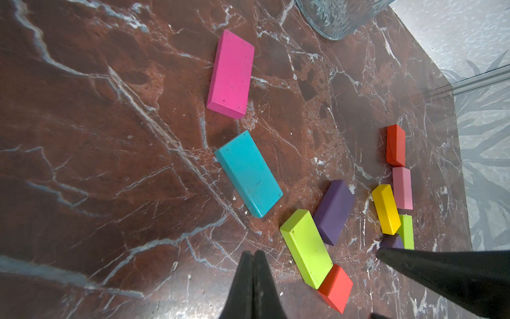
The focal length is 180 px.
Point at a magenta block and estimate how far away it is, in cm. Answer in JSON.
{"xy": [227, 99], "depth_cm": 13.6}
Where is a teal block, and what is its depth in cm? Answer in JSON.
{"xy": [239, 157], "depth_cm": 13.6}
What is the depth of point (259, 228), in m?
0.154
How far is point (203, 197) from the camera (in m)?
0.133
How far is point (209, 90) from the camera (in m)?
0.145
